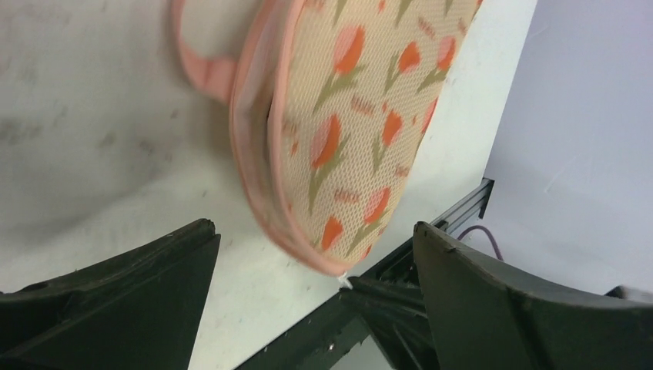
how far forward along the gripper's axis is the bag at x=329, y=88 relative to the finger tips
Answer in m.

0.059 m

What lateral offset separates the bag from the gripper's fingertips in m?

0.007 m to the right

